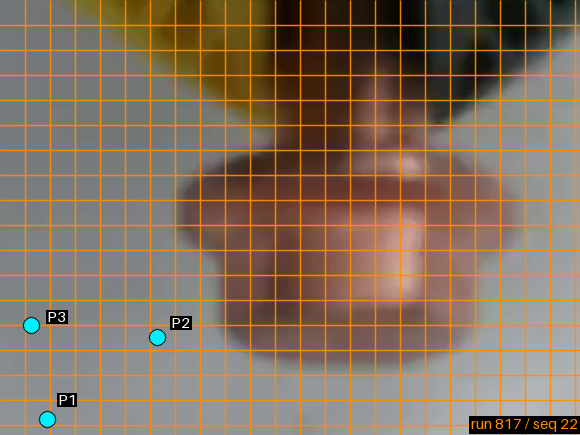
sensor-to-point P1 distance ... 0.18 m
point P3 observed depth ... 0.19 m
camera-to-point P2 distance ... 0.18 m
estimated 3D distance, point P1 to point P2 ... 0.03 m
